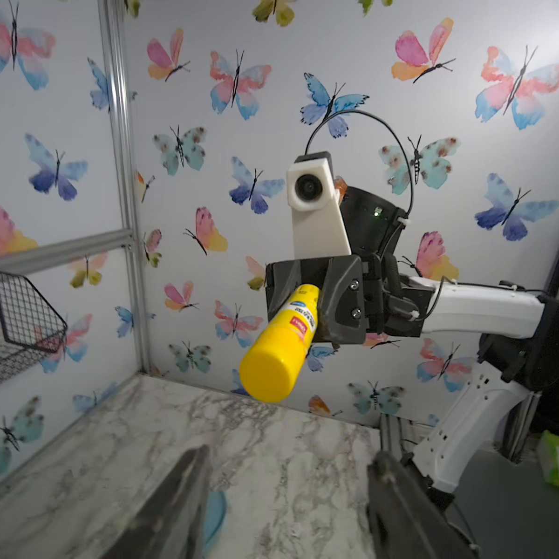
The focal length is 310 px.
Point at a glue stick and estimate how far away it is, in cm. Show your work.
Pixel: (272, 362)
Edges: (263, 331), (307, 352)
Size in the image = √((307 - 263)² + (352 - 331)²) = 49 px
True size ≈ 2.2 cm
Distance from the camera = focal length · true size / size in the image = 310 · 2.2 / 49 = 13.9 cm
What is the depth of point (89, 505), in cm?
57.3
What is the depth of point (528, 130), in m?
0.59
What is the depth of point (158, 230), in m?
0.83
